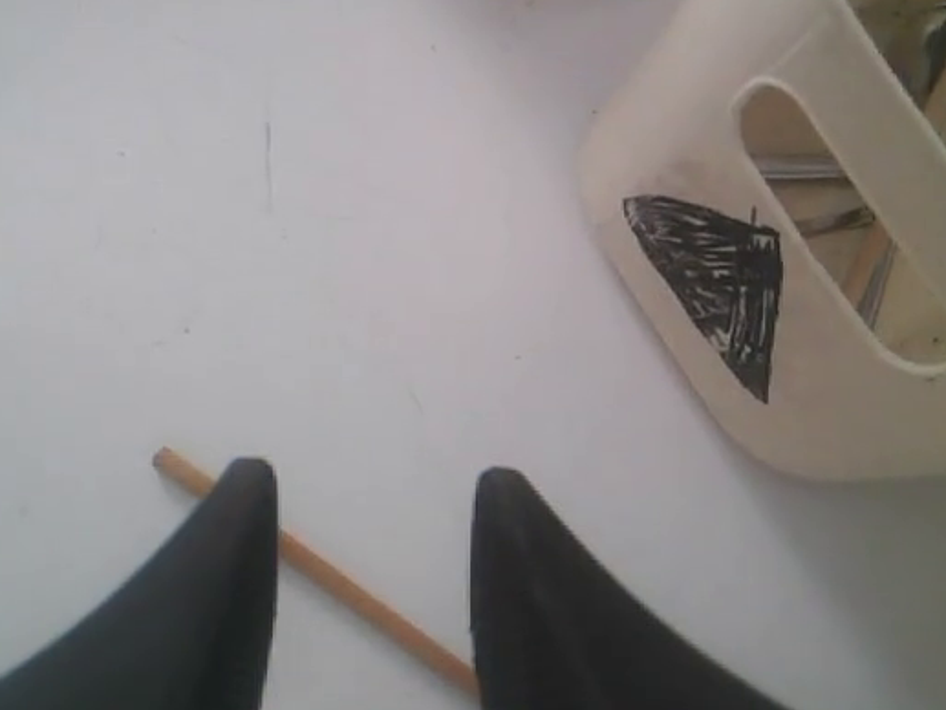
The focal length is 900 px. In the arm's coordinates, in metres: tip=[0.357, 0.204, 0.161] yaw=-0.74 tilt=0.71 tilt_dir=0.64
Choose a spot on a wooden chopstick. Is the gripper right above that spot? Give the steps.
Wooden chopstick: pixel (171, 463)
Spot straight below the gripper: (291, 594)
Error right in the image ≈ -0.039 m
Error up in the image ≈ 0.036 m
Image right, in the arm's axes = (cos(yaw), sin(yaw)) = (cos(-0.74), sin(-0.74)) = (0.738, -0.674)
Image up, in the arm's axes = (-sin(yaw), cos(yaw)) = (0.674, 0.738)
Move = error right × image right + error up × image up = -0.039 × (0.738, -0.674) + 0.036 × (0.674, 0.738) = (-0.005, 0.053) m
New position = tip + move = (0.357, 0.204) + (-0.005, 0.053) = (0.352, 0.257) m
Length of the move = √((-0.005)² + 0.053²) = 0.053 m
Lined up (within 0.02 m)? 0.053 ≥ 0.02, so no
